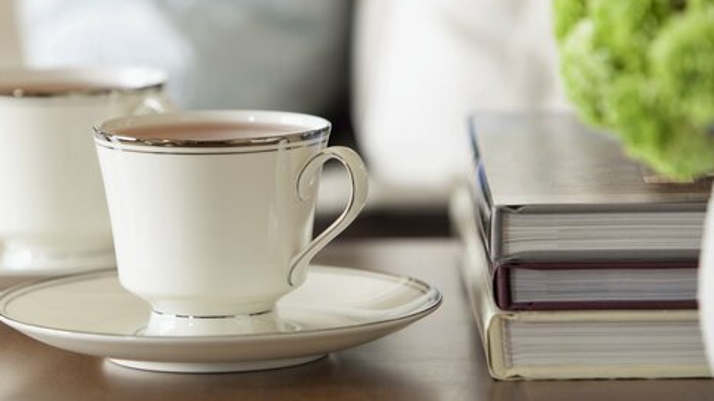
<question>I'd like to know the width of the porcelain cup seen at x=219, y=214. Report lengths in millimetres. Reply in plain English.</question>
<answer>Edge to edge, the porcelain cup seen at x=219, y=214 spans 88 millimetres.</answer>
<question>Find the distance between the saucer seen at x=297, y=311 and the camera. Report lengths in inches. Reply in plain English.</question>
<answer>The distance between the lens and the saucer seen at x=297, y=311 is 33.4 inches.</answer>
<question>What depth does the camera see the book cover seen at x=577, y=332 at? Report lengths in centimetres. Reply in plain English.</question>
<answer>The distance between the lens and the book cover seen at x=577, y=332 is 79.3 centimetres.</answer>
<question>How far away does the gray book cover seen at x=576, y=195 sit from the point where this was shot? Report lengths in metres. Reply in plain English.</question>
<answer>From the viewpoint of this photo, the gray book cover seen at x=576, y=195 is 0.798 metres away.</answer>
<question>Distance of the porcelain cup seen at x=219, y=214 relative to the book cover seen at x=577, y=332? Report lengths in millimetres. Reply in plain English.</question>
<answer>From the book cover seen at x=577, y=332 to the porcelain cup seen at x=219, y=214 it is 127 millimetres.</answer>
